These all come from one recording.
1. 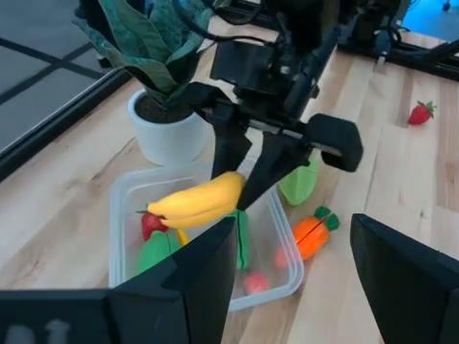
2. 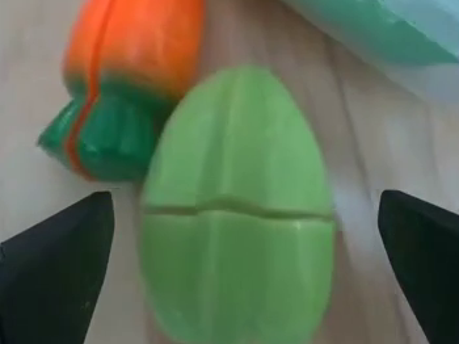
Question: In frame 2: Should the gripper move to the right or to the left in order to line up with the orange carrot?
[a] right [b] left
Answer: [b]

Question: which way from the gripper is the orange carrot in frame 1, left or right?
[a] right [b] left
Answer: [a]

